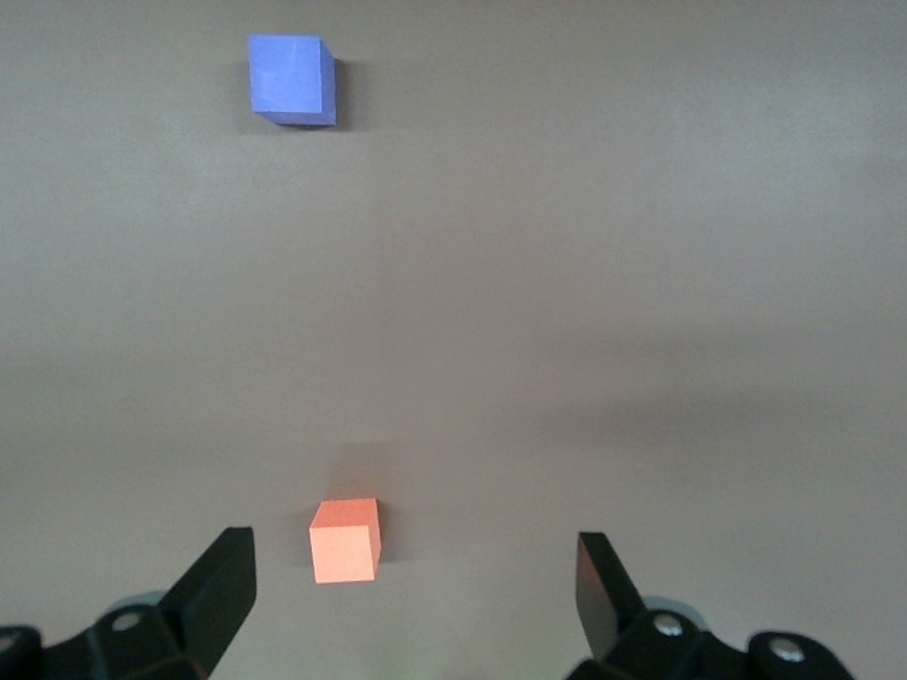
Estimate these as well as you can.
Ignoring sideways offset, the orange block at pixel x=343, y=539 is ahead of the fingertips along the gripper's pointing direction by 37.0 centimeters.
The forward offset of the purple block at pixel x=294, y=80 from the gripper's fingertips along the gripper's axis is 32.2 centimeters.
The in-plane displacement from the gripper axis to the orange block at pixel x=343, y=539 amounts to 10.0 centimeters to the left and 18.3 centimeters down.
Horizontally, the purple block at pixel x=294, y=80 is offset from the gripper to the left.
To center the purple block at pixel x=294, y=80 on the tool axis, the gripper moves 12.2 centimeters to the left and 24.3 centimeters up.
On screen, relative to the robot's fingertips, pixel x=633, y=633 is lower.
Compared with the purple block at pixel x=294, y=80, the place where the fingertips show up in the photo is lower.
